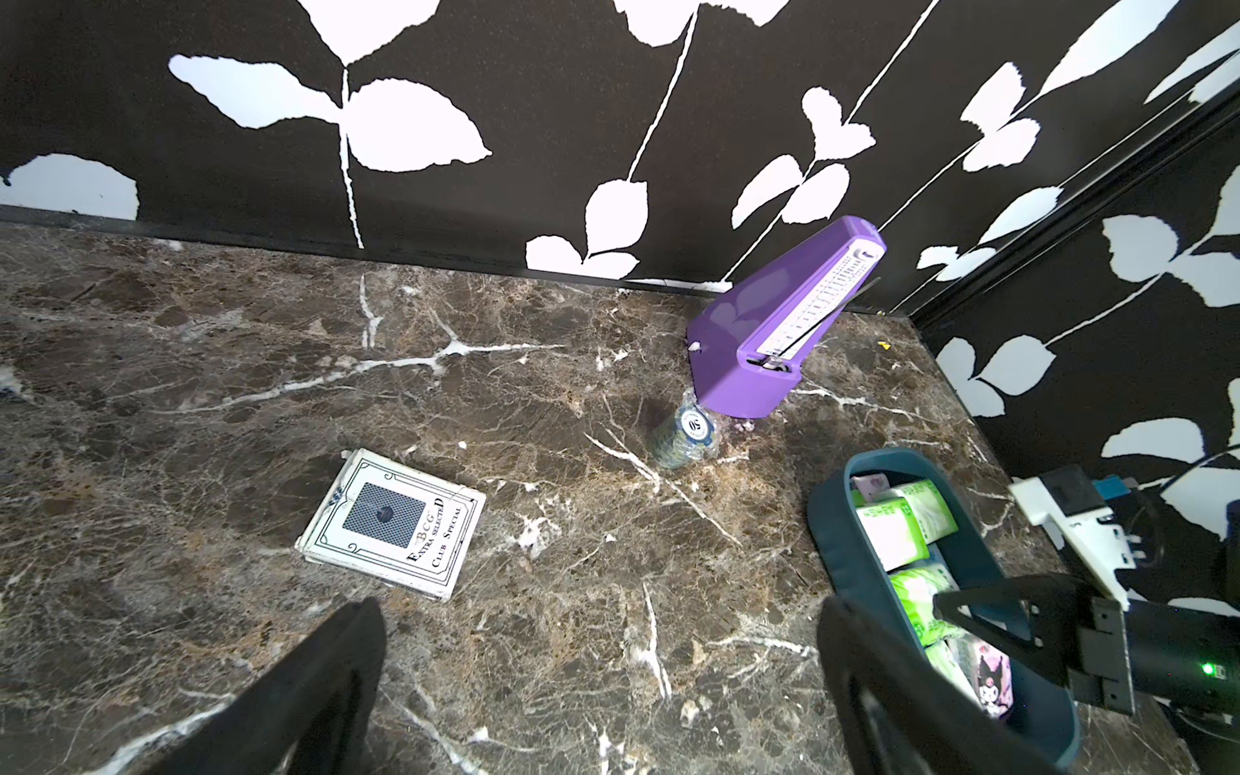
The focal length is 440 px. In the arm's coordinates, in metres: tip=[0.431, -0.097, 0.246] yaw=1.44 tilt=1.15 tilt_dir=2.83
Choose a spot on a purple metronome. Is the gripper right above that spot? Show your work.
Purple metronome: pixel (755, 334)
Spot straight below the gripper: (466, 686)
Offset right in the picture ~ 0.201 m
Offset up in the picture ~ 0.255 m
Picture right, in the arm's axes = (cos(yaw), sin(yaw)) = (cos(1.44), sin(1.44)) = (0.130, 0.991)
Picture up, in the arm's axes = (-sin(yaw), cos(yaw)) = (-0.991, 0.130)
Move = offset right * picture right + offset up * picture up = 0.201 * (0.130, 0.991) + 0.255 * (-0.991, 0.130) = (-0.227, 0.232) m
New position = tip + move = (0.431, -0.097) + (-0.227, 0.232) = (0.204, 0.135) m
Distance to move = sqrt((-0.227)**2 + 0.232**2) = 0.325 m
Lined up (within 0.02 m)? 0.325 >= 0.02, so no
